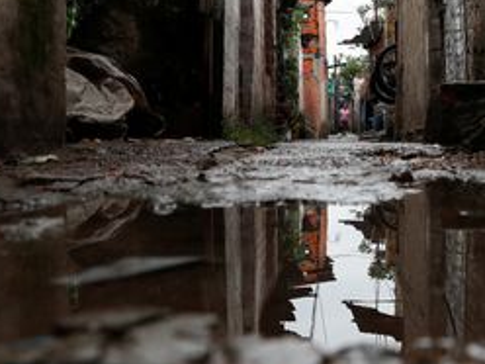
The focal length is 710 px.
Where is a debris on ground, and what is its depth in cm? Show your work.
Location: (126, 269)
Edge pixels: (55, 282), (200, 257)
Span in the image = √((200 - 55)² + (282 - 257)²) = 147 px
Physical span ≈ 11.0 cm
Distance = focal length · physical span / span in the image = 710 · 11.0 / 147 = 53.1 cm
